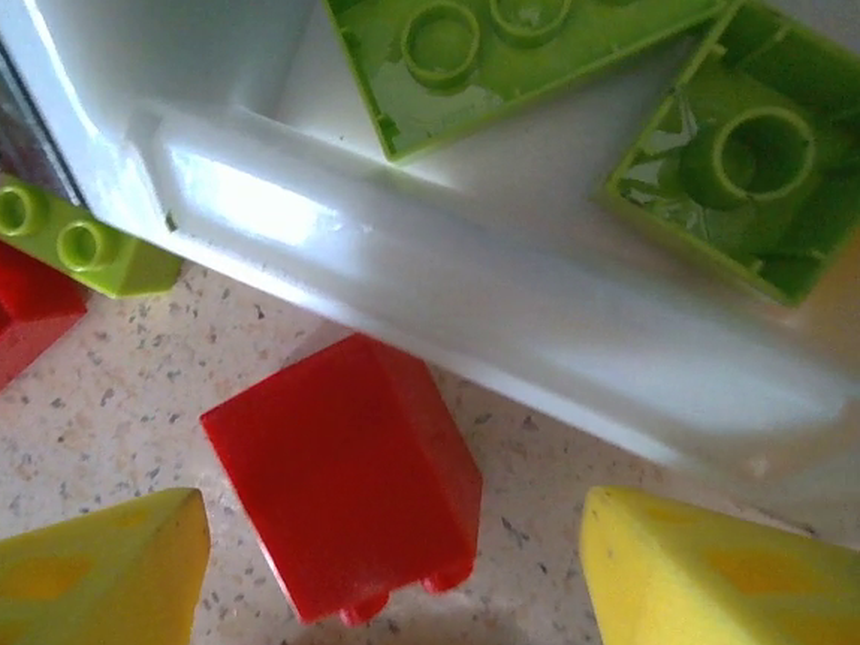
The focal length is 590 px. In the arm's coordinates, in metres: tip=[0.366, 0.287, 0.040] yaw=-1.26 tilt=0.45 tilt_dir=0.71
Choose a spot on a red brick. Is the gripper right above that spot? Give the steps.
Red brick: pixel (344, 475)
Going straight down, the gripper lands at: (392, 516)
Error right in the picture ≈ -0.007 m
Error up in the picture ≈ 0.008 m
Picture right, in the arm's axes = (cos(yaw), sin(yaw)) = (cos(-1.26), sin(-1.26)) = (0.306, -0.952)
Picture up, in the arm's axes = (-sin(yaw), cos(yaw)) = (0.952, 0.306)
Move = error right × picture right + error up × picture up = -0.007 × (0.306, -0.952) + 0.008 × (0.952, 0.306) = (0.005, 0.009) m
Target = tip + move = (0.366, 0.287) + (0.005, 0.009) = (0.371, 0.296) m
Distance to move = √(0.005² + 0.009²) = 0.010 m
Lined up (within 0.02 m)? 0.010 < 0.02, so yes
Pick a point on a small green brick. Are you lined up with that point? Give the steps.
Small green brick: pixel (84, 241)
Going straight down, the gripper lands at: (392, 516)
Error right in the picture ≈ -0.059 m
Error up in the picture ≈ 0.045 m
Picture right, in the arm's axes = (cos(yaw), sin(yaw)) = (cos(-1.26), sin(-1.26)) = (0.306, -0.952)
Picture up, in the arm's axes = (-sin(yaw), cos(yaw)) = (0.952, 0.306)
Move = error right × picture right + error up × picture up = -0.059 × (0.306, -0.952) + 0.045 × (0.952, 0.306) = (0.025, 0.070) m
Target = tip + move = (0.366, 0.287) + (0.025, 0.070) = (0.391, 0.357) m
Distance to move = √(0.025² + 0.070²) = 0.074 m
Lined up (within 0.02 m)? 0.074 ≥ 0.02, so no
